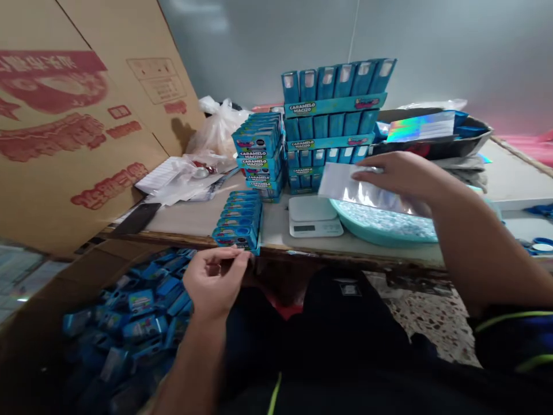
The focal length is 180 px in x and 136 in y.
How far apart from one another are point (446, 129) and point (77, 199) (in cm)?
111.8

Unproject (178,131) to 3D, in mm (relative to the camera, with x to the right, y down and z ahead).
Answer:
(-433, -441, 791)

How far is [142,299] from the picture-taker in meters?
0.678

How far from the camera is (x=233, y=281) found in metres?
0.244

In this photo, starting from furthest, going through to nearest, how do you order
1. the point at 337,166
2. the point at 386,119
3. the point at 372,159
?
the point at 386,119
the point at 337,166
the point at 372,159

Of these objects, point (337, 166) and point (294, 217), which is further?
point (294, 217)

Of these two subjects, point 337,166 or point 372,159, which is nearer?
point 372,159

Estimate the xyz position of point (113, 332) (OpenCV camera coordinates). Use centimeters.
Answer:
(-54.5, 55.2, 60.5)

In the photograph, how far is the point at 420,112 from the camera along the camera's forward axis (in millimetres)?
716

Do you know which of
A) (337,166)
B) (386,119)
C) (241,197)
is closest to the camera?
(337,166)

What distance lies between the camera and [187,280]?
238 mm

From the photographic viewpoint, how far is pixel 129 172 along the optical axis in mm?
619

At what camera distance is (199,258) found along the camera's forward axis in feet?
0.794

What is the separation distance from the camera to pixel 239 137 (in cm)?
37.0

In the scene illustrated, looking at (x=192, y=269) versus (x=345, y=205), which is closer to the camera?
(x=192, y=269)

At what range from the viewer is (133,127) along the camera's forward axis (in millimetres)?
603

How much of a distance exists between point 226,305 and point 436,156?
764 millimetres

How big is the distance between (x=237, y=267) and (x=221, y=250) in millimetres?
39

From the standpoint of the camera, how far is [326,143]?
465mm

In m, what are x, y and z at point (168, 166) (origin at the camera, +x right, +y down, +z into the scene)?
(-0.430, -0.217, 0.721)

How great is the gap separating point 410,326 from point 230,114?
4.928 feet

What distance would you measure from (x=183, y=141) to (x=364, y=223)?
0.873m

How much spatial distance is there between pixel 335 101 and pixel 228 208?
0.397 m
